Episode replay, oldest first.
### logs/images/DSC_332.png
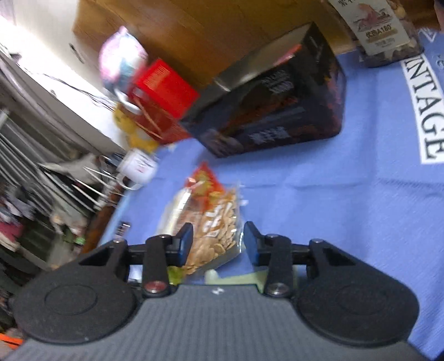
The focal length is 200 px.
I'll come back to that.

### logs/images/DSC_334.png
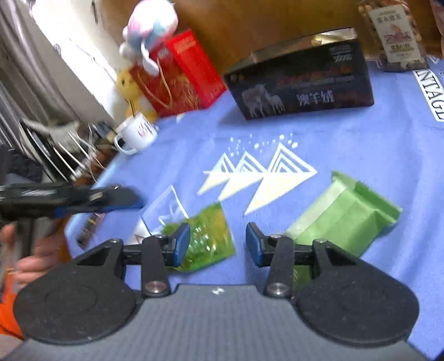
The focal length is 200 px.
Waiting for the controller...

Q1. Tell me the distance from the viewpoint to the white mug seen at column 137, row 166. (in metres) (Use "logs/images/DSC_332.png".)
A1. Maybe 0.548 m.

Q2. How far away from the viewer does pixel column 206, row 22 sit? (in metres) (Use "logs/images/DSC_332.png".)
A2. About 0.327 m.

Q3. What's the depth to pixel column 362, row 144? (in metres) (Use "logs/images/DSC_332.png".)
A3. I'd say 0.143 m.

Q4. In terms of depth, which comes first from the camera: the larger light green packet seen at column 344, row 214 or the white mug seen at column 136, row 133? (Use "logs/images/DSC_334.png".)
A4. The larger light green packet is closer.

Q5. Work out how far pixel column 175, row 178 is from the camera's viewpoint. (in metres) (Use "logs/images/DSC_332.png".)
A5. Maybe 0.416 m.

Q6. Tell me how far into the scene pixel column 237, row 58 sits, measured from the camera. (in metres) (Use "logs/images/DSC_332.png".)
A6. 0.386 m from the camera.

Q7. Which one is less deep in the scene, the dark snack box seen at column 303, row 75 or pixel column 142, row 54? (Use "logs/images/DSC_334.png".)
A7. That's the dark snack box seen at column 303, row 75.

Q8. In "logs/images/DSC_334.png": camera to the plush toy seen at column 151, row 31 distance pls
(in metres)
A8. It's roughly 0.367 m from the lens.

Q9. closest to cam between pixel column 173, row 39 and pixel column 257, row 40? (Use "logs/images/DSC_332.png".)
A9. Pixel column 257, row 40 is the nearer one.

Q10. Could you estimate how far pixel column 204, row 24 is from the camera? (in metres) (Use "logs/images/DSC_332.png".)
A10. Close to 0.333 m.

